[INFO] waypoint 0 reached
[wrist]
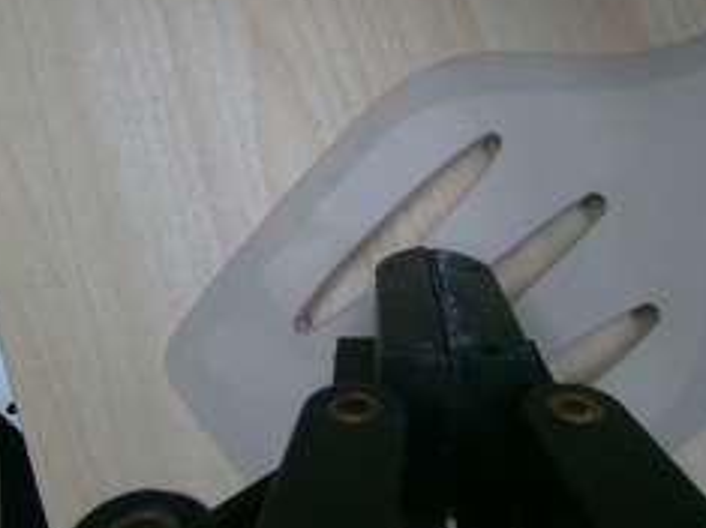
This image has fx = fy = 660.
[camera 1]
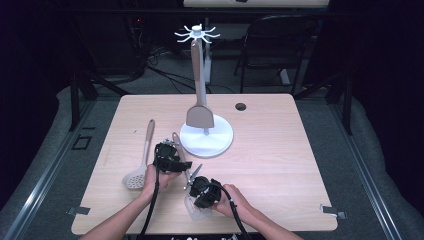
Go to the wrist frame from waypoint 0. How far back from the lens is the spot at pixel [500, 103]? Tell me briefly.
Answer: It's about 11.7 cm away.
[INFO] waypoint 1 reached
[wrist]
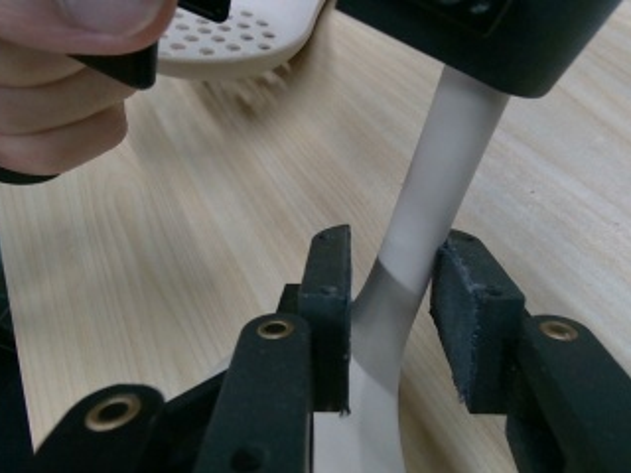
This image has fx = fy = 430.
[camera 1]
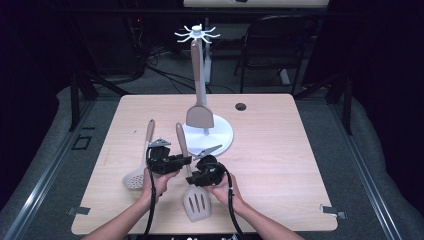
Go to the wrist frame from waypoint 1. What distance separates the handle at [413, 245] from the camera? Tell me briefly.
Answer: Its depth is about 8.4 cm.
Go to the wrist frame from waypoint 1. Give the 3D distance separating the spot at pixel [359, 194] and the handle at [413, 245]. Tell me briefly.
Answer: approx 8.8 cm
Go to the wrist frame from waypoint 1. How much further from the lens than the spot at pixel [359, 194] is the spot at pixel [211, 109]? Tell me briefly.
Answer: By about 5.3 cm.
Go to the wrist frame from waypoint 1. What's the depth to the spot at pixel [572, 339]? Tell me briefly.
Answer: Somewhere near 6.3 cm.
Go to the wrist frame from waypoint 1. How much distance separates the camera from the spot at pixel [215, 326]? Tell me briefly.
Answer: Somewhere near 16.9 cm.
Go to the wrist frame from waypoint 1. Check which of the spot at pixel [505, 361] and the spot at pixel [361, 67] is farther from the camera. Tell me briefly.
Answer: The spot at pixel [361, 67] is further away.
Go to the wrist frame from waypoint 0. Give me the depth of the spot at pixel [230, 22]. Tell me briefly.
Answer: Around 12.5 cm.
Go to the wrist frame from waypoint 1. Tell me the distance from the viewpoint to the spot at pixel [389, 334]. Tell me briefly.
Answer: Somewhere near 9.3 cm.
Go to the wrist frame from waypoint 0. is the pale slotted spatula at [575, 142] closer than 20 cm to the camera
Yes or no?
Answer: Yes.
